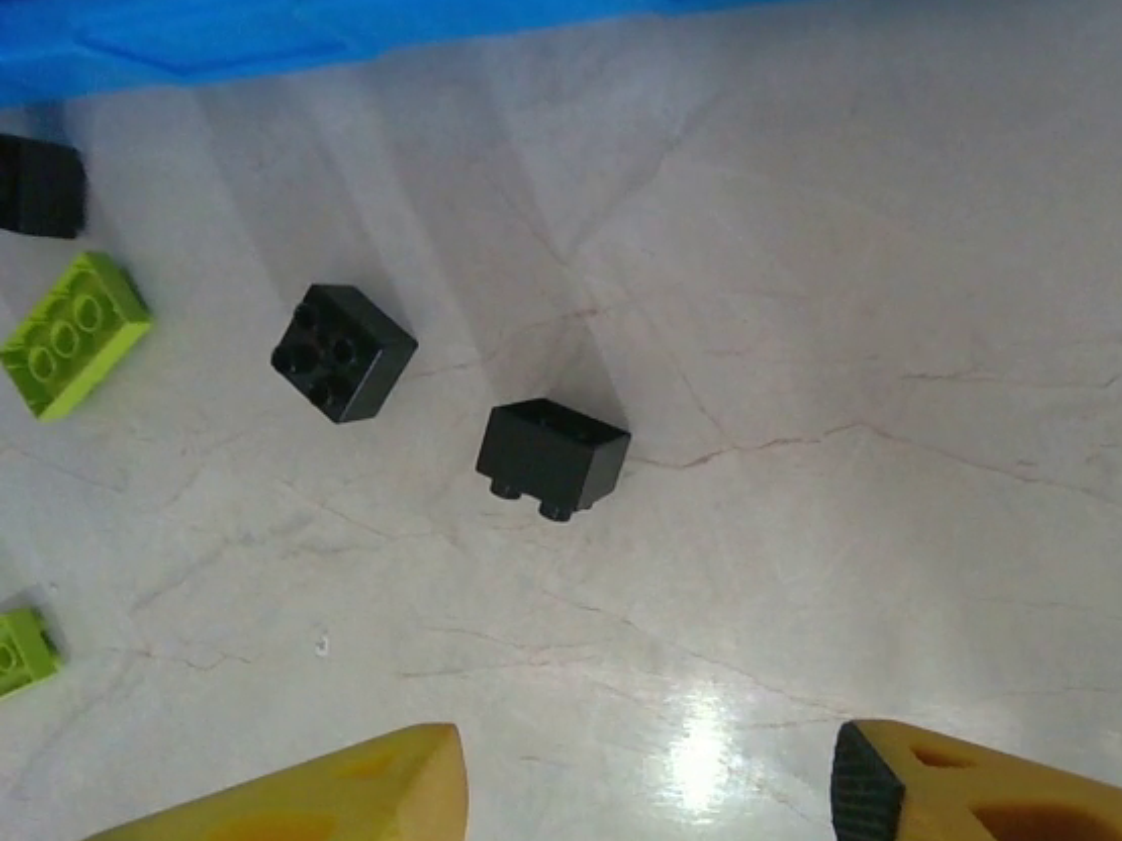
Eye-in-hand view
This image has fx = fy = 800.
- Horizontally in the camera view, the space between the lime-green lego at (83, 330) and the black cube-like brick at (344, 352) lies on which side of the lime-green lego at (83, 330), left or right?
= right
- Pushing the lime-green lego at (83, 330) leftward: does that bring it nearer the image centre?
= no
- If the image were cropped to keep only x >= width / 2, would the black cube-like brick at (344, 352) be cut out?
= yes
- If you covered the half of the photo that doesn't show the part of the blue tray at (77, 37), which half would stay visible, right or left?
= left
